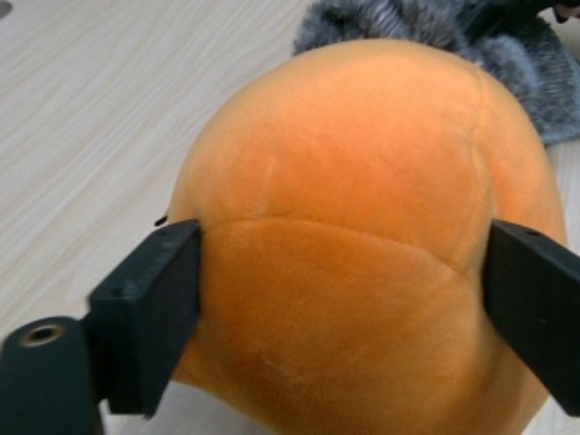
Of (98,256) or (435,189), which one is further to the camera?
(98,256)

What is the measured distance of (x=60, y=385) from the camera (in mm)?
51

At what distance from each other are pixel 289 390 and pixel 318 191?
0.143ft

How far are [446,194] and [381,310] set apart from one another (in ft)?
0.092

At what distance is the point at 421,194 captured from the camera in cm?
8.2

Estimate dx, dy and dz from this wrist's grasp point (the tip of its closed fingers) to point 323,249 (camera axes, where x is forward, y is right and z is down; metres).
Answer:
(-0.031, -0.007, -0.001)

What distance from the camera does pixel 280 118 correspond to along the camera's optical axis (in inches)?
3.39

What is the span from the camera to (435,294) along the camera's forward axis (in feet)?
0.265

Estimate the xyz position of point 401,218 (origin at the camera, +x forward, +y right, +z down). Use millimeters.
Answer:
(81, 23, 0)

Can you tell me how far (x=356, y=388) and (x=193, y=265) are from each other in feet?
0.142

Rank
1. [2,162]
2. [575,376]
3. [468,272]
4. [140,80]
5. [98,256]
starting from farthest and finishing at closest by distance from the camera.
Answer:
[140,80]
[2,162]
[98,256]
[468,272]
[575,376]

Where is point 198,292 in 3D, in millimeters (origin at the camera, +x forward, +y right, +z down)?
(89, -20, 17)

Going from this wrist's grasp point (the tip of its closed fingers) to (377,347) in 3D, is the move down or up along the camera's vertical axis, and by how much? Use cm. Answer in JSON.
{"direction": "down", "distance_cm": 1.9}

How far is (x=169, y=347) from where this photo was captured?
7.3 centimetres

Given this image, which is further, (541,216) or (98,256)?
(98,256)

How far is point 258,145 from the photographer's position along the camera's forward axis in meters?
0.086

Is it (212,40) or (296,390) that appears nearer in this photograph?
(296,390)

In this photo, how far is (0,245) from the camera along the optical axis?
0.203 metres

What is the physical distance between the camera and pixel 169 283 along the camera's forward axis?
0.238 ft

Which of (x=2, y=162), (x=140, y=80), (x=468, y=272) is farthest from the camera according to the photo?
(x=140, y=80)

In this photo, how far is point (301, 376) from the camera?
0.084m

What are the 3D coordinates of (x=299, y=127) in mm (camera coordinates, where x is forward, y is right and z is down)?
(84, 2, -19)

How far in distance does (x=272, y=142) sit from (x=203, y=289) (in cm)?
3.6

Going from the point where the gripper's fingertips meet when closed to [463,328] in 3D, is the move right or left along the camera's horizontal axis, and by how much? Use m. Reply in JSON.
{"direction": "right", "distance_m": 0.022}

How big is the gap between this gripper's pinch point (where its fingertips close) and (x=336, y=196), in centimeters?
3.4

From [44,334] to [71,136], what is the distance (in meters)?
0.221

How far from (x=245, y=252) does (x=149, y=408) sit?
0.034m
